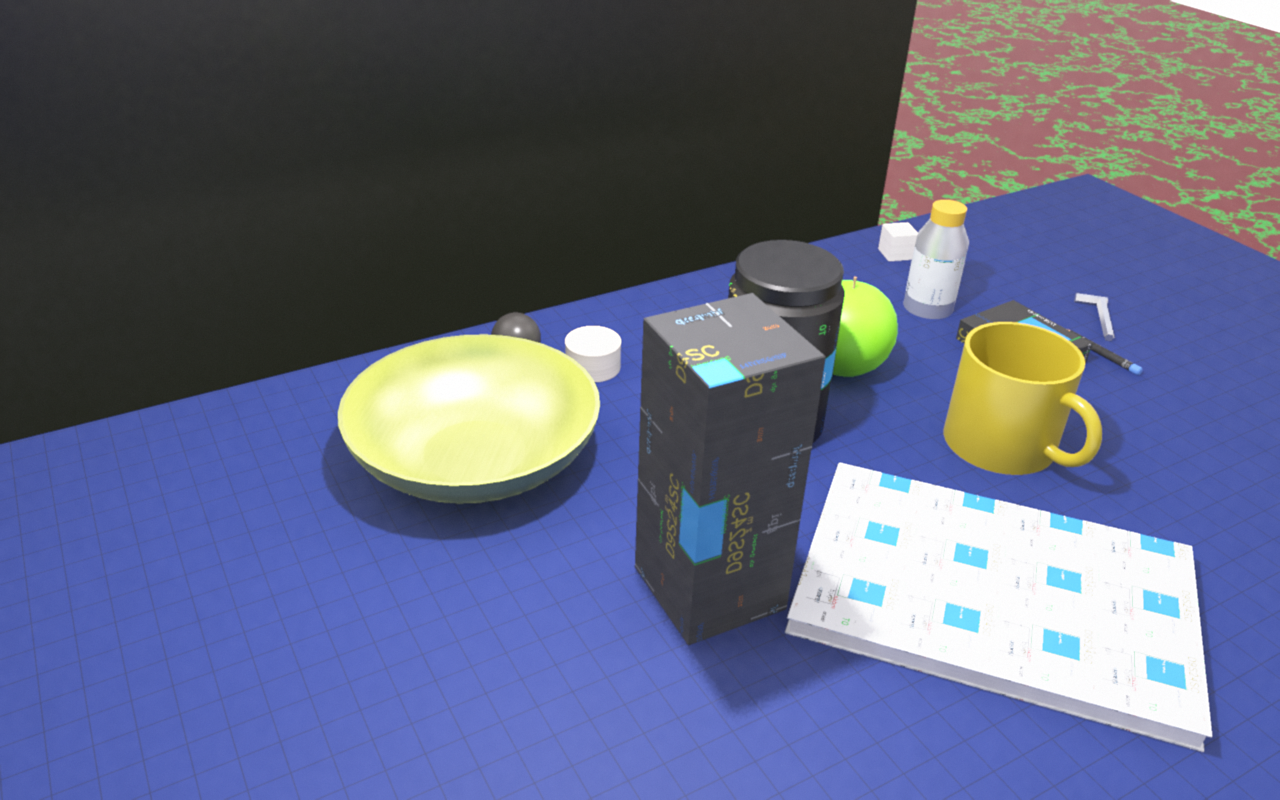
Which is farther away in this picture, the cube at pixel [897, 241] or the cylinder at pixel [595, 351]? Answer in JSON.
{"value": "cube"}

Which is more close to camera, the book at pixel [1009, 602] or the pen at pixel [1113, 357]? Answer in JSON.
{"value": "book"}

Please tell me the depth of the surface at [761, 33] as seen from the camera. Measure in millimeters. Roughly is fine. Answer in JSON.
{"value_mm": 1364}

depth from camera for the surface at [701, 349]
Measure in millimeters. Roughly is fine. Answer in JSON.
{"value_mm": 561}

Give the depth of the surface at [628, 486] relative to the camera. Measure in millimeters. Roughly is fine. Answer in JSON.
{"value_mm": 768}

Estimate the distance between the camera and the surface at [760, 258]. Measure in millimeters. Roughly is fine. Answer in JSON.
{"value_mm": 755}

